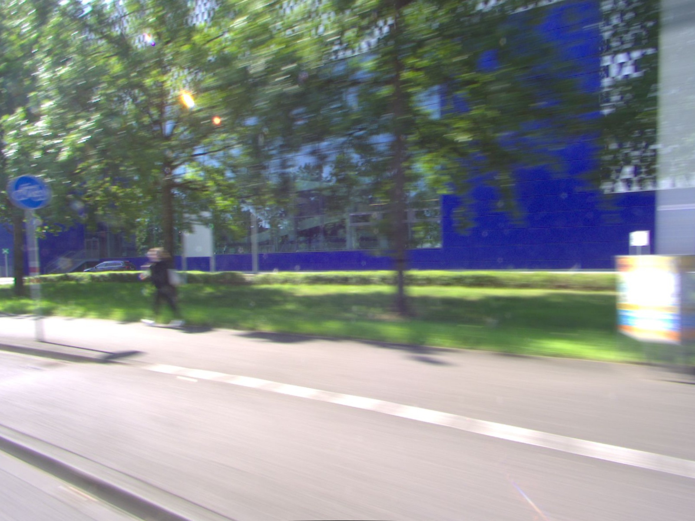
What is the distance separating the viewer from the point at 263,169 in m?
8.97

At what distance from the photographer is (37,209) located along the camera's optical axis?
305 inches

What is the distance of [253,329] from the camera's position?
26.8ft

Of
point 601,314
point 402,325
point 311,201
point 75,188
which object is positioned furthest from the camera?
point 311,201

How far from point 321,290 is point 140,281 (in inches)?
542

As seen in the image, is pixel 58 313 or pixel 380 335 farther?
pixel 58 313

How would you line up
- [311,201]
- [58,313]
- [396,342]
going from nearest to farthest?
1. [396,342]
2. [58,313]
3. [311,201]

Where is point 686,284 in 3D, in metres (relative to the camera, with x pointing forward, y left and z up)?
(4.56, -3.58, -0.25)

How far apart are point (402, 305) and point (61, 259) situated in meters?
51.9

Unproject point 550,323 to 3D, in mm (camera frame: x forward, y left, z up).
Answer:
(9167, -4328, -1290)

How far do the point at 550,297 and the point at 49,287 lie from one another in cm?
2593

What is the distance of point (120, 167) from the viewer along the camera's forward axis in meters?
19.3

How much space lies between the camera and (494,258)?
3012cm

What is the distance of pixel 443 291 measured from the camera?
1584 centimetres

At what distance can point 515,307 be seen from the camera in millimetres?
12156

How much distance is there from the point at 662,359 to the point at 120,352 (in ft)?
24.5

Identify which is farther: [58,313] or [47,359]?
[58,313]

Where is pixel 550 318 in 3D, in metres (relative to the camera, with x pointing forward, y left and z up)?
(10.03, -4.74, -1.30)

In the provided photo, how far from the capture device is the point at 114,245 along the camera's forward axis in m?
54.8

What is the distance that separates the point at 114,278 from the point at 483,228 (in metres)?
24.9

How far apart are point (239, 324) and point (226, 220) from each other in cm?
1111

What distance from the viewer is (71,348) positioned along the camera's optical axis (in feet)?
22.9

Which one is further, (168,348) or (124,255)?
(124,255)
